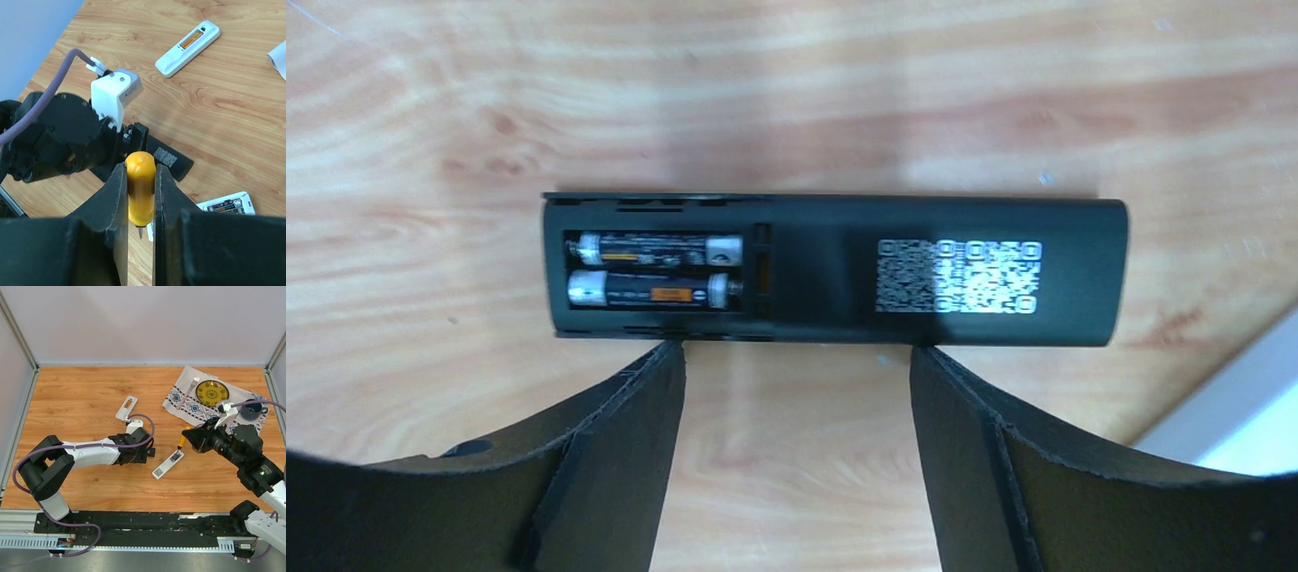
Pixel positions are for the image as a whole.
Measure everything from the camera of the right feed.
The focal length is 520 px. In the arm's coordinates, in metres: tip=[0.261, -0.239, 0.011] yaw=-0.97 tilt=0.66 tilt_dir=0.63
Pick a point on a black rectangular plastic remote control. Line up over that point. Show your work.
Black rectangular plastic remote control: pixel (828, 269)
Where the gripper would land: (796, 348)
Offset right in the picture ≈ 0.009 m
Offset up in the picture ≈ 0.027 m
Picture right, in the arm's axes = (cos(yaw), sin(yaw)) = (cos(-0.97), sin(-0.97)) = (0.565, -0.825)
Picture up, in the arm's axes = (-sin(yaw), cos(yaw)) = (0.825, 0.565)
Move = offset right × picture right + offset up × picture up = 0.009 × (0.565, -0.825) + 0.027 × (0.825, 0.565) = (0.027, 0.008) m
Goal = tip + move = (0.261, -0.239) + (0.027, 0.008) = (0.288, -0.231) m
Length of the move = √(0.027² + 0.008²) = 0.028 m
Lined up before moving (within 0.02 m)? 0.028 ≥ 0.02, so no
